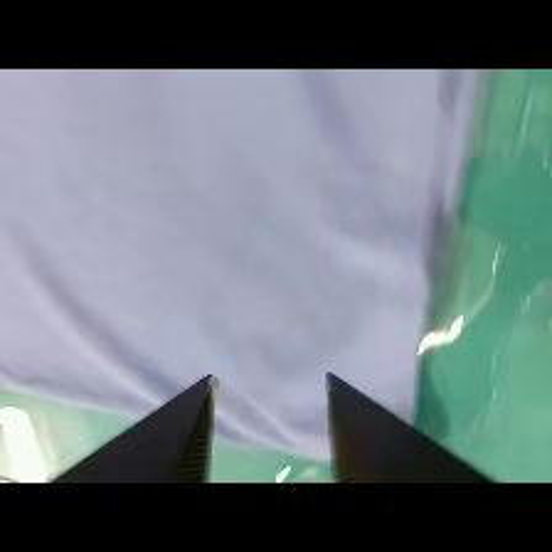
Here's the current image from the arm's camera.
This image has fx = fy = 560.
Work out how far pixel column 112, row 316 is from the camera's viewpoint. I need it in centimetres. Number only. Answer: 34
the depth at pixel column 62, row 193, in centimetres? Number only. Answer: 31
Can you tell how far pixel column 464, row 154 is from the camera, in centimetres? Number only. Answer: 23
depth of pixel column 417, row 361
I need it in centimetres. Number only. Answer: 28
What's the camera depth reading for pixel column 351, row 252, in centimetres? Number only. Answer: 27
